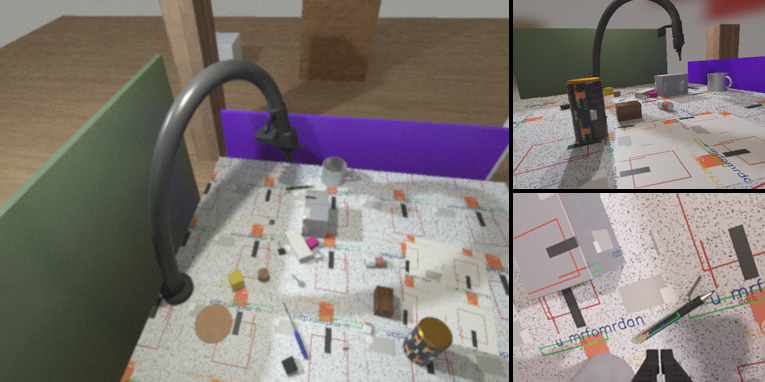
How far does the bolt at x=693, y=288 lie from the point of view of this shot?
roughly 29 cm
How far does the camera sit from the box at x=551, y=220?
roughly 22 cm
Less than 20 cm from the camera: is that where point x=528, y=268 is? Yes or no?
no
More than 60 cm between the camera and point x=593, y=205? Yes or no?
no
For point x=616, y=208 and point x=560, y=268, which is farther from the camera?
point x=616, y=208
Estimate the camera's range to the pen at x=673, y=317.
roughly 30 cm
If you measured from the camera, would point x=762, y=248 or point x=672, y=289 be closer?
point x=762, y=248
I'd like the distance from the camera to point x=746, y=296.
roughly 28 cm
